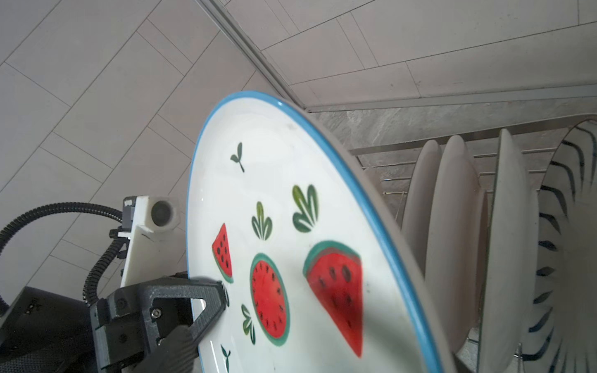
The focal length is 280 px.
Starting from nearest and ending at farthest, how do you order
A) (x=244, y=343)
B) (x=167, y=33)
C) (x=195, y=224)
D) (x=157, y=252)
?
(x=244, y=343) → (x=195, y=224) → (x=157, y=252) → (x=167, y=33)

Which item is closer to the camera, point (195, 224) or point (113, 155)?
point (195, 224)

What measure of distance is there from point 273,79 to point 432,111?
18.57 inches

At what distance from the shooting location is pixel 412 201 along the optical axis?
212mm

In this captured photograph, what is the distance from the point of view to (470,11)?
40.1cm

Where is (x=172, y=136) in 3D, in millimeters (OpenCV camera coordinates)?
(-321, -119, 704)

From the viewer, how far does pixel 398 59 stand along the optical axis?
0.54 meters

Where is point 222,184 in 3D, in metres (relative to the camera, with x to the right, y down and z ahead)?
(-0.046, -0.001, 0.166)

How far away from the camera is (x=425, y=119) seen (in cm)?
51.7

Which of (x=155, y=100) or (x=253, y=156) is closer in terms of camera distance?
(x=253, y=156)

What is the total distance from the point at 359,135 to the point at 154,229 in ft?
1.56

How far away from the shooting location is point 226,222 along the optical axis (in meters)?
0.18

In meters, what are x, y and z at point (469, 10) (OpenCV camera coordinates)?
(0.245, -0.236, 0.399)

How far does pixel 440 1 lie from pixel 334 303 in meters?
0.48

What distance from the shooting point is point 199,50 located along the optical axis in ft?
2.32

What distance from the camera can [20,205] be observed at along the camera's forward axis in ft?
1.83

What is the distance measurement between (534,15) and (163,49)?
2.312 feet

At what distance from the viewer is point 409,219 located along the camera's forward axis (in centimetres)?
20.7

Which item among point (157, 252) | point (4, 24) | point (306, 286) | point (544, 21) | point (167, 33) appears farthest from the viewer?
point (167, 33)

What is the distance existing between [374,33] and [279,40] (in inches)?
10.39

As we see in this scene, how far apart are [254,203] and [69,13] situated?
69.5 cm

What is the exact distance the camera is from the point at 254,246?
149 millimetres

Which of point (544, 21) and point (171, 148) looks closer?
point (544, 21)
